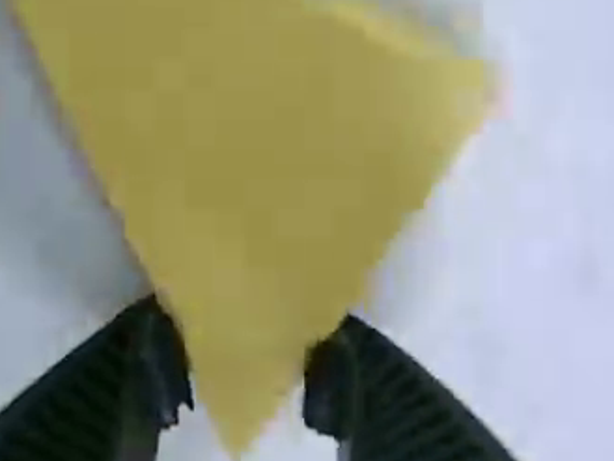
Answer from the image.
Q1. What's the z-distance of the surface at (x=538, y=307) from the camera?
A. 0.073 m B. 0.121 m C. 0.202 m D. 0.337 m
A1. B

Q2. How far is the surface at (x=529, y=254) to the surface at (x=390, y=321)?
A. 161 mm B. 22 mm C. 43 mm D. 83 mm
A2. B

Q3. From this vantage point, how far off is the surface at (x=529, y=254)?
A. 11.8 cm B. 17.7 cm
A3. A

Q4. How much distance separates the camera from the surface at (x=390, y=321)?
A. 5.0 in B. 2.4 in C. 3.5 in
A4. A

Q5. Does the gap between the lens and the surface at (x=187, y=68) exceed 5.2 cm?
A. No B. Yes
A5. B

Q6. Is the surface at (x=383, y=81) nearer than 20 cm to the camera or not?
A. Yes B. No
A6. A

